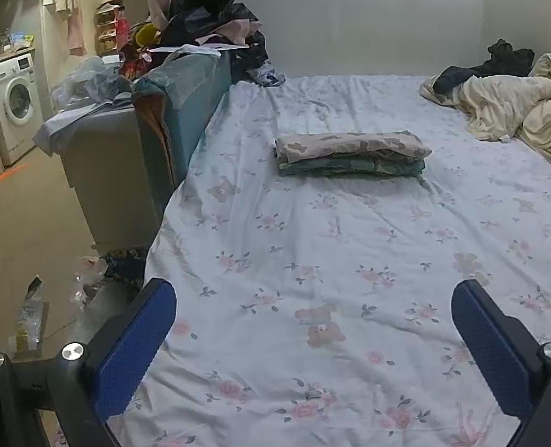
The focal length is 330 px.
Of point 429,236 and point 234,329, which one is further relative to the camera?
point 429,236

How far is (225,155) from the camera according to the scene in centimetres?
67.2

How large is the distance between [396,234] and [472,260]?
13.2 cm

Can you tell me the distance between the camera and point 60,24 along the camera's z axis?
2.029 m

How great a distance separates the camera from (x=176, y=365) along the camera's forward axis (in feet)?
0.980

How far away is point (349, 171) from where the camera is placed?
24.85 inches

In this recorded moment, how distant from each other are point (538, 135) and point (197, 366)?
3.355 feet

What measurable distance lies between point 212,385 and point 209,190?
37.1cm

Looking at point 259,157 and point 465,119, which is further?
point 465,119

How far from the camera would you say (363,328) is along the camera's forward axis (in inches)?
13.85

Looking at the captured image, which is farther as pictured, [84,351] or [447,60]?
[447,60]

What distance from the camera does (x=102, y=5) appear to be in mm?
2568

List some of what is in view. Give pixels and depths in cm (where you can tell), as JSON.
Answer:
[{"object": "floral bed sheet", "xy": [337, 272], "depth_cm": 43.3}, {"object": "washing machine", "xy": [13, 101]}, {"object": "teal headboard-like panel", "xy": [184, 97], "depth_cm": 57.5}]

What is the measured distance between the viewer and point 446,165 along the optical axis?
0.658 metres

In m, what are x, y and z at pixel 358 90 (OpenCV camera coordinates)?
(0.343, -0.555, 1.254)

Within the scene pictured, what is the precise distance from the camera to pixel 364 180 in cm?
62.9

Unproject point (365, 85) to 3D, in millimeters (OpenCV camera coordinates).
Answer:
(393, -613, 1326)

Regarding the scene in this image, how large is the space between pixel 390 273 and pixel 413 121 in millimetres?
700
